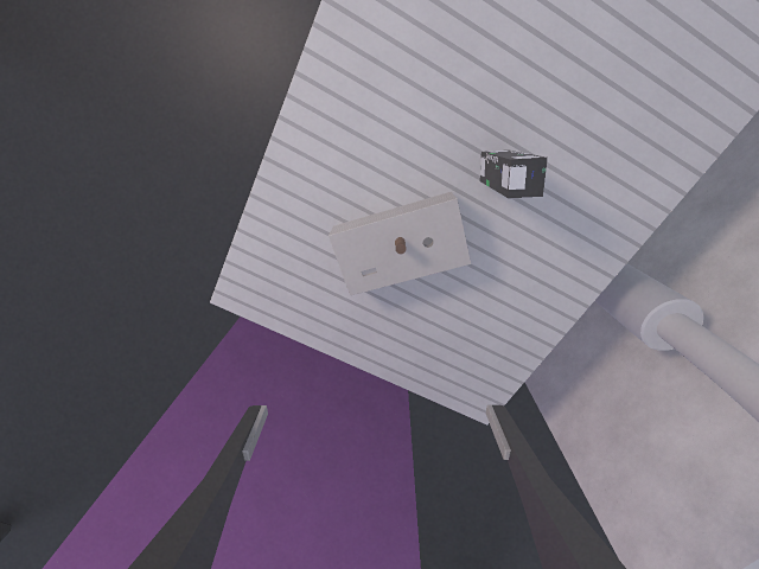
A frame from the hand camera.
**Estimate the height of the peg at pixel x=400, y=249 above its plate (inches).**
1.2

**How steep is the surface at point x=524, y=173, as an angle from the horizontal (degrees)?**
0

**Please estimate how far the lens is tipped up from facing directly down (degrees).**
24

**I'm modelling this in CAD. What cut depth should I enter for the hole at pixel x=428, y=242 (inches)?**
0.5

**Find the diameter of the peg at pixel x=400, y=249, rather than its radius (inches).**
0.5

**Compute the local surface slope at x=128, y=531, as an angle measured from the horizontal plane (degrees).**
90

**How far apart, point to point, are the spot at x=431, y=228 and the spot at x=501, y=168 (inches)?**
4.4

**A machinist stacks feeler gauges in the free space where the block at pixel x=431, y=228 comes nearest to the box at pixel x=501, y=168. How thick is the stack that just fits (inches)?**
1.6

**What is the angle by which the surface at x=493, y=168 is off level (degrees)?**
90

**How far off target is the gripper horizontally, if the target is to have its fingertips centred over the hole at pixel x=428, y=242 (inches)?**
2.5

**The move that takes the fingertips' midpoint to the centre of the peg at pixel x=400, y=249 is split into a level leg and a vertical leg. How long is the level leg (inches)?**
1.3

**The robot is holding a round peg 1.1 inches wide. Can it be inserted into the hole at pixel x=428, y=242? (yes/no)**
no

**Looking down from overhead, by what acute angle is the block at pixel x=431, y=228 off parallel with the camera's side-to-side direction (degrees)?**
17

